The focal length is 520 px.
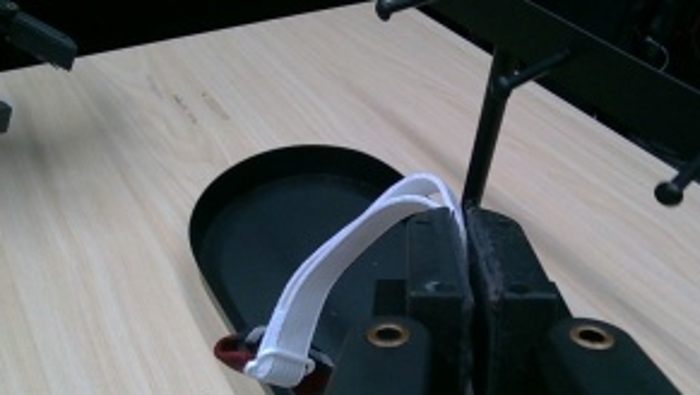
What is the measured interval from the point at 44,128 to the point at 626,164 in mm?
502

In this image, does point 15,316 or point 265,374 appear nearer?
point 265,374

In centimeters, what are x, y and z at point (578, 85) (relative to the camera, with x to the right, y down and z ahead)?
(9.3, -4.5, 20.4)

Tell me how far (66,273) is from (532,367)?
343mm

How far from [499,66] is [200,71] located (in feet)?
1.24

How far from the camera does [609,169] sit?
44.1 centimetres

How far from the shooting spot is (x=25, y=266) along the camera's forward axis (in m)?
0.35

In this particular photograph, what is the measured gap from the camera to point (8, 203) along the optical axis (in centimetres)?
39.3

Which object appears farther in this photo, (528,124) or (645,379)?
(528,124)

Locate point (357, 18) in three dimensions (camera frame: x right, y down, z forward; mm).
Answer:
(11, -219, 648)

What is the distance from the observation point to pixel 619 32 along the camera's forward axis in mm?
1247

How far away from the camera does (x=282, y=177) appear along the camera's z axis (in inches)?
16.24

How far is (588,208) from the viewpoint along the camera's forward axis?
40.2 cm

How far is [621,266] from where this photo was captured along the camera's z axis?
35.8cm

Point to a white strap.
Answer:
(342, 266)

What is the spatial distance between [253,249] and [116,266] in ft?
0.28

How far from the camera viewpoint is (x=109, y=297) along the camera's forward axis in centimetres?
33.4

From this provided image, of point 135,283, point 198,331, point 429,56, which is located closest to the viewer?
point 198,331
